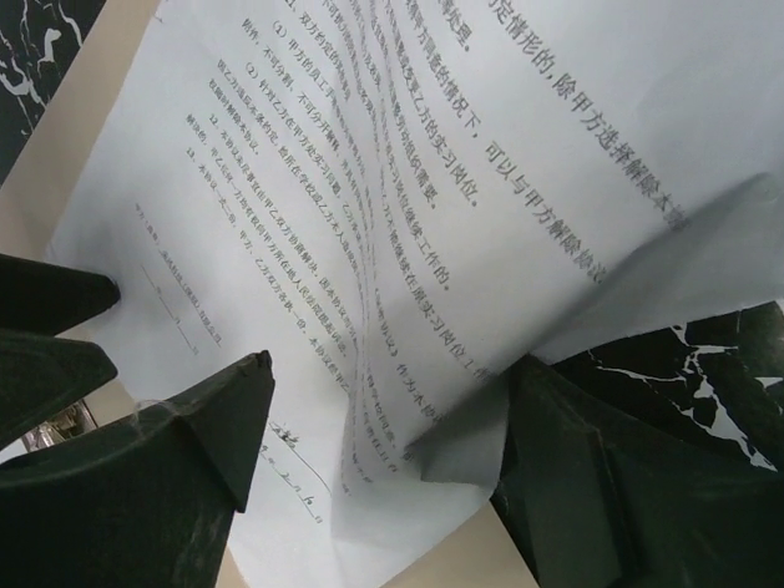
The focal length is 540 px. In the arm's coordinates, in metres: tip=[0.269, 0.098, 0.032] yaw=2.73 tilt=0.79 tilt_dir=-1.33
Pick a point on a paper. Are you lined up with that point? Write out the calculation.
Paper: at (621, 146)
Going straight down, the gripper lands at: (420, 347)
Offset right in the image ~ 0.055 m
Offset up in the image ~ 0.058 m
Image right, in the arm's axes = (cos(yaw), sin(yaw)) = (cos(2.73), sin(2.73)) = (-0.916, 0.400)
Image up, in the arm's axes = (-sin(yaw), cos(yaw)) = (-0.400, -0.916)
Move = offset right * image right + offset up * image up = 0.055 * (-0.916, 0.400) + 0.058 * (-0.400, -0.916) = (-0.074, -0.031) m
New position = tip + move = (0.269, 0.098) + (-0.074, -0.031) = (0.195, 0.067) m
Distance to move = sqrt((-0.074)**2 + (-0.031)**2) = 0.080 m
Lined up (within 0.02 m)? 0.080 >= 0.02, so no
